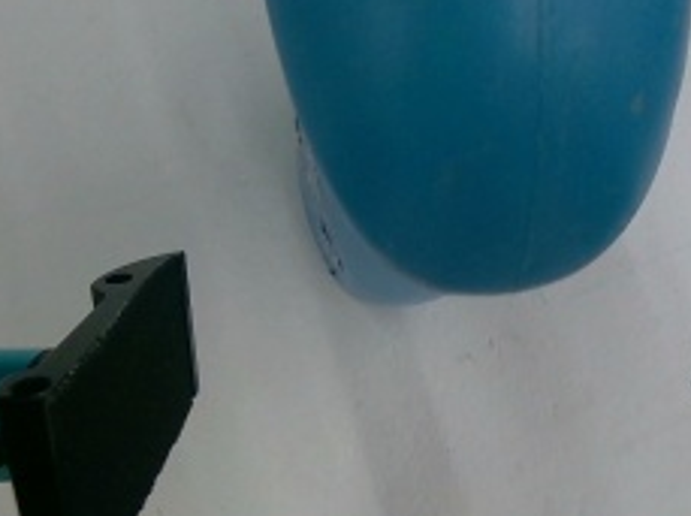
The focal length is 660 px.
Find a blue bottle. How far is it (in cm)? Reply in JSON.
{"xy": [481, 4], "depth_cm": 6.2}
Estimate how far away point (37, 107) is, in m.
0.227
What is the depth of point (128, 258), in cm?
22.4
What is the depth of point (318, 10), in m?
0.067
